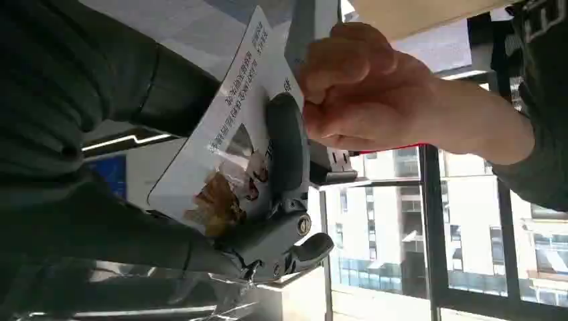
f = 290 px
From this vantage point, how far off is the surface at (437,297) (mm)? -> 3035 millimetres
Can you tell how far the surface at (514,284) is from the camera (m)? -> 2.675 metres
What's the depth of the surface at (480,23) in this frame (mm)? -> 740 millimetres
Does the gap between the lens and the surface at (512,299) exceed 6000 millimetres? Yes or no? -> no
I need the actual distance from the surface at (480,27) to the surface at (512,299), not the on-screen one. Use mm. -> 2989 millimetres
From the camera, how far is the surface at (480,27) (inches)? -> 29.2 inches
